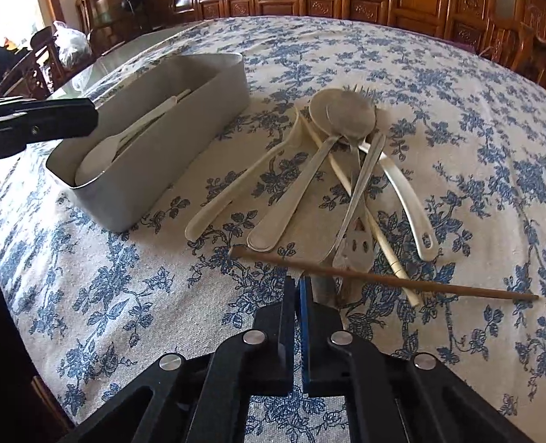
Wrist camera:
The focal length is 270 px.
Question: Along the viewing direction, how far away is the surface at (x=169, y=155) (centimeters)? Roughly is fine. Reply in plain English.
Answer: The camera is separated from the surface at (x=169, y=155) by 20 centimeters.

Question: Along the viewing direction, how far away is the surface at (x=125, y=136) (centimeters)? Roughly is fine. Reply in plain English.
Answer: The camera is separated from the surface at (x=125, y=136) by 25 centimeters.

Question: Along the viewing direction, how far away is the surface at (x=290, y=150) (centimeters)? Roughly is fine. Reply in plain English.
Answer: The camera is separated from the surface at (x=290, y=150) by 22 centimeters.

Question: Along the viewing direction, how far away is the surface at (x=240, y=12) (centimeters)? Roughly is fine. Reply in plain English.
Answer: The camera is separated from the surface at (x=240, y=12) by 117 centimeters.

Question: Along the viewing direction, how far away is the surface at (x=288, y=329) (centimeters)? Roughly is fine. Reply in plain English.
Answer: The camera is separated from the surface at (x=288, y=329) by 9 centimeters.

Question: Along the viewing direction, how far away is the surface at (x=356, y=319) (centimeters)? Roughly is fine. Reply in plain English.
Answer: The camera is separated from the surface at (x=356, y=319) by 13 centimeters.

